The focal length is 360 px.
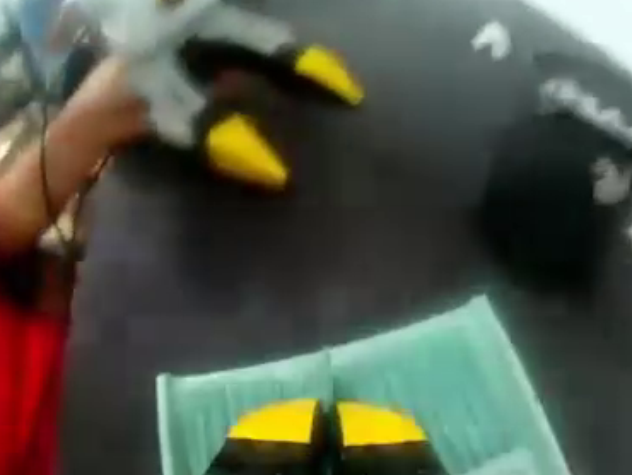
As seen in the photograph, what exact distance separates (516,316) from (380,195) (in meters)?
0.104

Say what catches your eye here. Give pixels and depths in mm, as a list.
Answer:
- dustpan (456, 373): 135 mm
- bin (566, 193): 201 mm

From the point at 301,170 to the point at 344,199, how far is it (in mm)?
38

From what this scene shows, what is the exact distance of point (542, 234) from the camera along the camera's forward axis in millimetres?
182

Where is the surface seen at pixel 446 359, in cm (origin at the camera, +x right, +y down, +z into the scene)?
(5.6, 5.2, 14.1)

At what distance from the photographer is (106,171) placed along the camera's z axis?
0.831 feet

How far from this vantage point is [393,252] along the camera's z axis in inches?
7.23

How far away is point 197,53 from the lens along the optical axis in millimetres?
224

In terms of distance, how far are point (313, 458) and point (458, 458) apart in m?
0.066

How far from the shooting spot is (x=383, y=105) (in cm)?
27.3

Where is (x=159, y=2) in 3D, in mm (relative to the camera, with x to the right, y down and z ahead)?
(-97, -145, 173)

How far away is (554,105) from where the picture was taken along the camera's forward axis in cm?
26.4

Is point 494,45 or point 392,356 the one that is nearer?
point 392,356

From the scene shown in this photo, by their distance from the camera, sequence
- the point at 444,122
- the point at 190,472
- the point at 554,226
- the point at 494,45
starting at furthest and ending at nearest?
the point at 494,45 > the point at 444,122 > the point at 554,226 > the point at 190,472

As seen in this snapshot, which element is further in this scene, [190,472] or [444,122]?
[444,122]

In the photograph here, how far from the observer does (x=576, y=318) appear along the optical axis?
14.7 centimetres

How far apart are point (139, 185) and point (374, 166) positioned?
166mm

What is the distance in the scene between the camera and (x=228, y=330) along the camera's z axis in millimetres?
163
